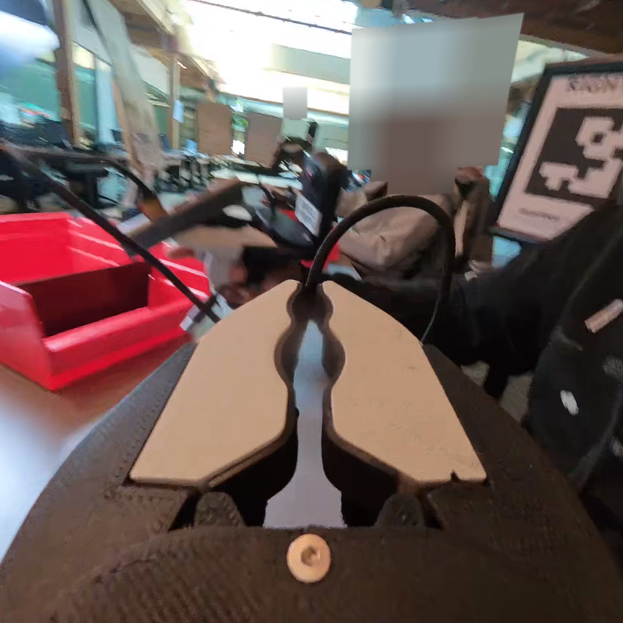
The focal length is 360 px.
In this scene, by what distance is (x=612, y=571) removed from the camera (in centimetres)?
5.2

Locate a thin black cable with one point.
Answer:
[393,204]

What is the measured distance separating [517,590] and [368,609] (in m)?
0.020

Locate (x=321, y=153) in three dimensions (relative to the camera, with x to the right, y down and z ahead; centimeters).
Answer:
(1.0, -15.5, 35.5)

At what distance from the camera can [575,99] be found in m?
0.608

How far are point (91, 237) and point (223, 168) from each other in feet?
11.217

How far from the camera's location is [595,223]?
35.8cm

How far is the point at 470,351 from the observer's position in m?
0.493

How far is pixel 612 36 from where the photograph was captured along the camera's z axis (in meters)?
4.291

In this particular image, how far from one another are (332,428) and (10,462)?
30.5cm

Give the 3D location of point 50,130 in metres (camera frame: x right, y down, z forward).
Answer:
(-2.923, -2.018, 4.051)

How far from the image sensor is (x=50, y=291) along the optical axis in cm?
39.3

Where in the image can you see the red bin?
(20,285)

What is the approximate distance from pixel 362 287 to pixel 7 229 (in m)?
0.491

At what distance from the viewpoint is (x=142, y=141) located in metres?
1.060

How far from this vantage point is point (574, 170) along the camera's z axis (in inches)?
24.47
